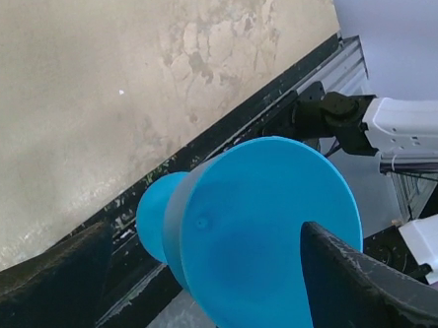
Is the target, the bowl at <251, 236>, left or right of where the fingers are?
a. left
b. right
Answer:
b
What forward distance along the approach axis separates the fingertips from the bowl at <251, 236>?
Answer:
2.1 cm
